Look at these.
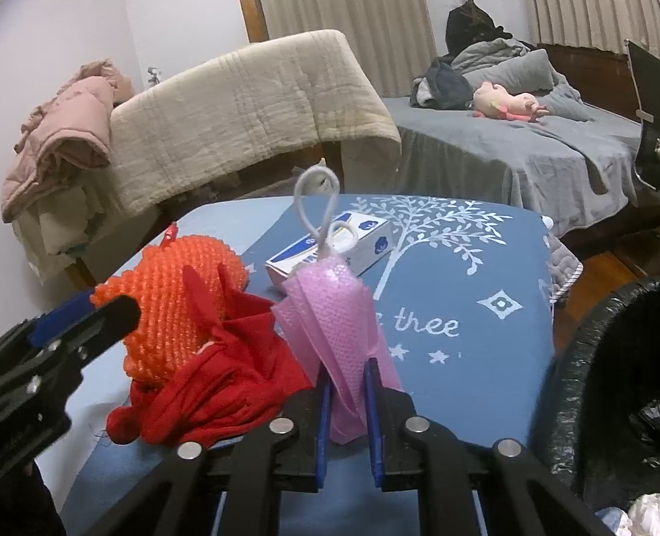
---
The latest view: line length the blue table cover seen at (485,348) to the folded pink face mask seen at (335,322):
12.5 cm
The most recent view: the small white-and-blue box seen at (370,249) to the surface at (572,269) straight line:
28.1 cm
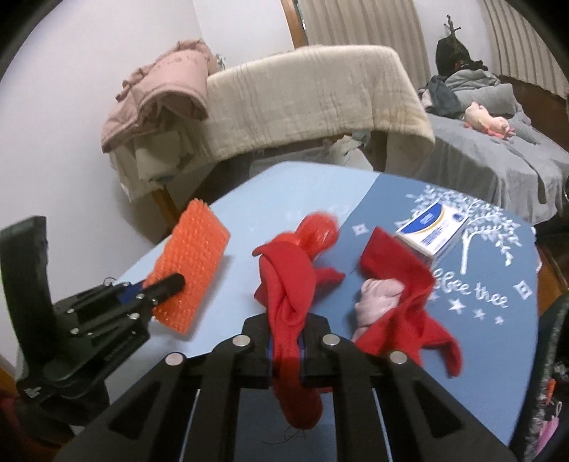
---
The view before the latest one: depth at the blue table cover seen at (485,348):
16.7 cm
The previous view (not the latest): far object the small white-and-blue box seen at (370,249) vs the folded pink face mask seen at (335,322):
the small white-and-blue box
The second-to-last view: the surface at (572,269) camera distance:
29.6 cm
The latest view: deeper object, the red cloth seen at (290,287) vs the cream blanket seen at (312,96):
the cream blanket
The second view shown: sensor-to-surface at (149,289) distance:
14.7 cm
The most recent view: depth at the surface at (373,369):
6.5 cm
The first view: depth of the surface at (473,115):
101.7 cm
